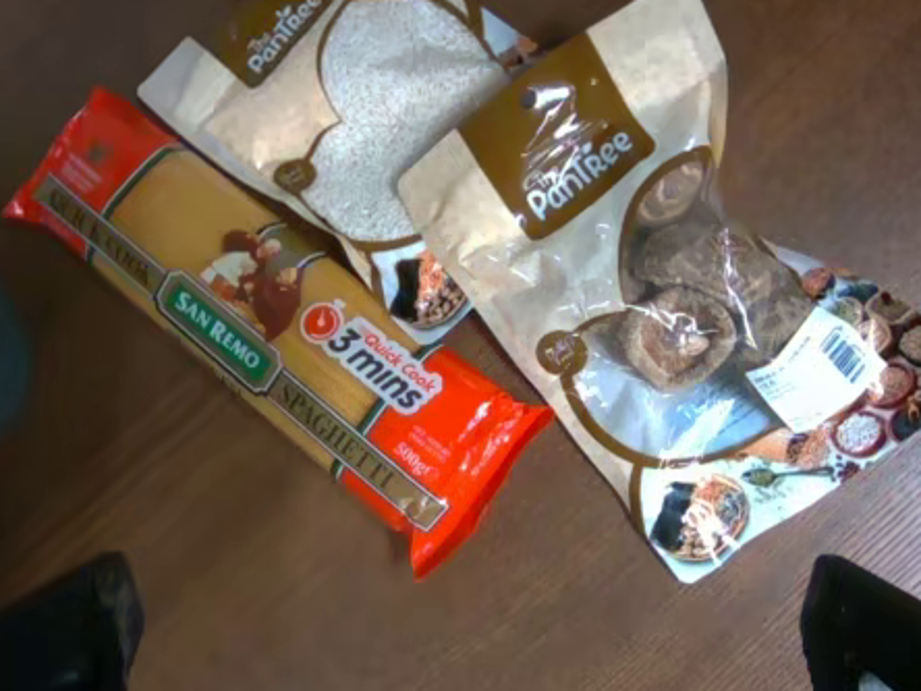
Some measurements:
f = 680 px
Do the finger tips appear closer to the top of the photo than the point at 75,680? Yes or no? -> Yes.
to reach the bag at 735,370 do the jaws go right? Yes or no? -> Yes
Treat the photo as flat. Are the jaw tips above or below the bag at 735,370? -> In the photo, the jaw tips are below the bag at 735,370.
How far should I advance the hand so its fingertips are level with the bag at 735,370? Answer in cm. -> Looking down the gripper's axis, the fingertips are behind the bag at 735,370 by 19.4 cm.
